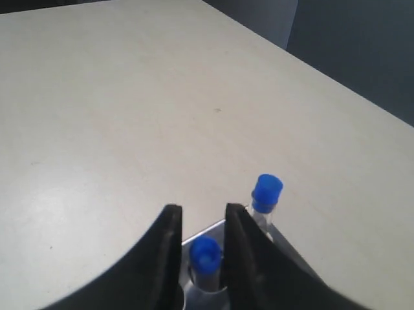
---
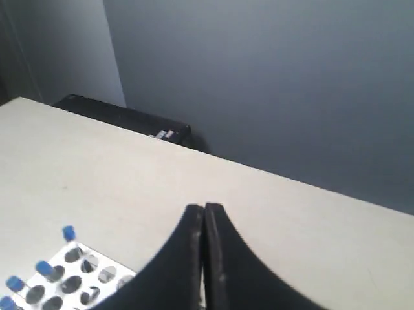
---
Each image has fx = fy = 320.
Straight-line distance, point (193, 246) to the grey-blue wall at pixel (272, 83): 76 cm.
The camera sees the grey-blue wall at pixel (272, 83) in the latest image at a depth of 80 cm.
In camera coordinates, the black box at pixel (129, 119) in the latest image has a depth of 111 cm.
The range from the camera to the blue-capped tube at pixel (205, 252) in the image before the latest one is 12 cm.
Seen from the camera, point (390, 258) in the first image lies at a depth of 25 cm.
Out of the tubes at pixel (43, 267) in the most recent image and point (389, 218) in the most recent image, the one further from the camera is point (389, 218) in the most recent image.
